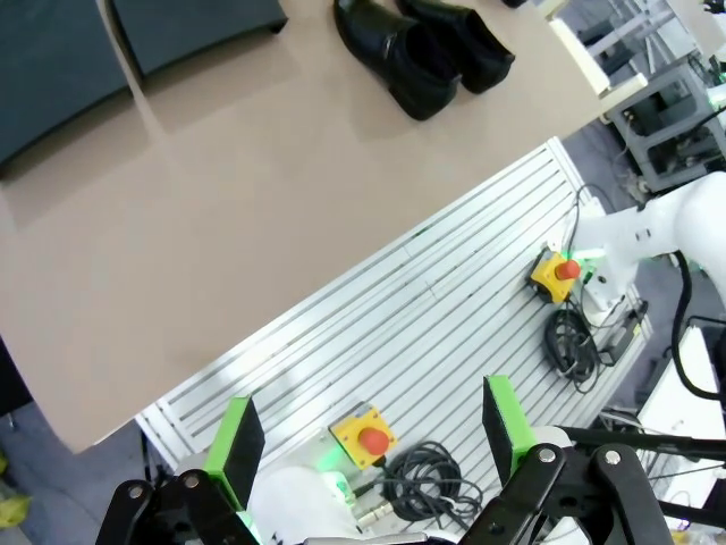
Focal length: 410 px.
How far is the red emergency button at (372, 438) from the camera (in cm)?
59.5
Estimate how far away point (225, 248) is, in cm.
48.7
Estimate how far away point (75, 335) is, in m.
0.408
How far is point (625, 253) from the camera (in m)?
0.735
